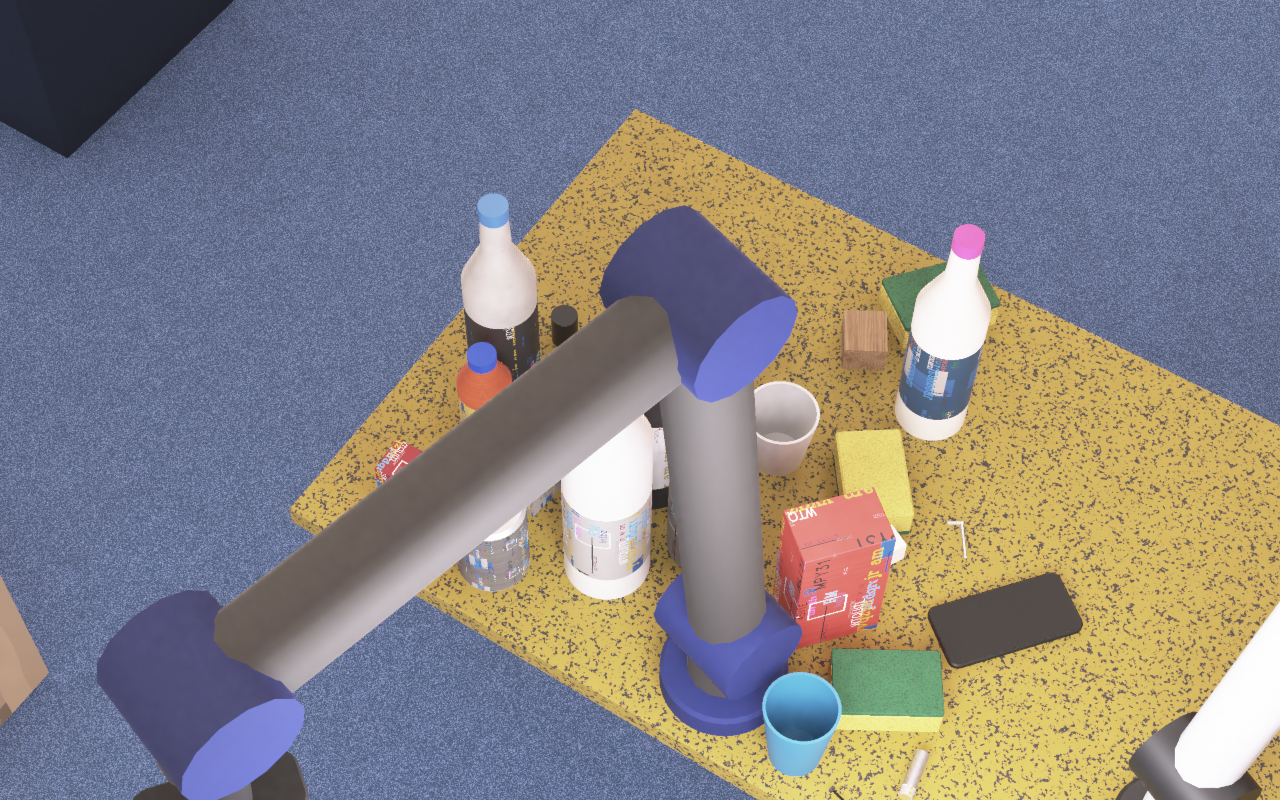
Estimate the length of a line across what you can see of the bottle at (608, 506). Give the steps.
True size ≈ 8.5 cm
Edge pixels: (562, 505), (651, 508)
Size in pixels = √((651 - 562)² + (508 - 505)²) = 89 px
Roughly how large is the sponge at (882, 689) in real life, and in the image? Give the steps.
True size ≈ 10.4 cm
Edge pixels: (834, 688), (942, 691)
Size in pixels = √((942 - 834)² + (691 - 688)²) = 108 px
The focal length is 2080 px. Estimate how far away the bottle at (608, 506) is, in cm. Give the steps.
Distance from the camera = focal length · true size / size in pixels = 2080 · 8.5 / 89 = 198.7 cm
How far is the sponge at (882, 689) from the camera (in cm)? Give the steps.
Distance from the camera = focal length · true size / size in pixels = 2080 · 10.4 / 108 = 200.3 cm
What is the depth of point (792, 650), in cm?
197.2
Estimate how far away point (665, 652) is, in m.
2.04
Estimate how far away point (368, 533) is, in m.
1.39
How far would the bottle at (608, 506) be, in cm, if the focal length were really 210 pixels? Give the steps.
Distance from the camera = focal length · true size / size in pixels = 210 · 8.5 / 89 = 20.1 cm
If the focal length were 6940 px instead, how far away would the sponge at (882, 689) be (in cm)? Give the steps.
Distance from the camera = focal length · true size / size in pixels = 6940 · 10.4 / 108 = 668.3 cm
